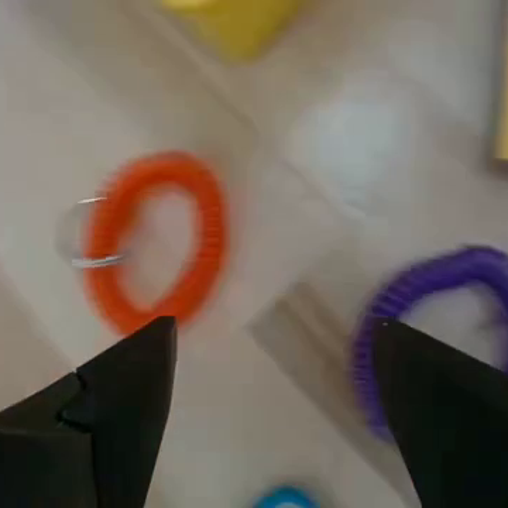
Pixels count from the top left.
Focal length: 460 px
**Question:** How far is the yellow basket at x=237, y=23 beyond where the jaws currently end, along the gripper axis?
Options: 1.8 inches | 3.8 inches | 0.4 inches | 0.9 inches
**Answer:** 1.8 inches

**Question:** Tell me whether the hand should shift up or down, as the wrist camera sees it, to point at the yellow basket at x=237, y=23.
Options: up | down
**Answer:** up

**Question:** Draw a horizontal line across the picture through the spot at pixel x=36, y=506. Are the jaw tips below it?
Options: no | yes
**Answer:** no

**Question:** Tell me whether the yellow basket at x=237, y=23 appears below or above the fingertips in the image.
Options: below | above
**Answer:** above

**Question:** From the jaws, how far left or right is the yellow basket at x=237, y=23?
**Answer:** Left by 0.3 inches.

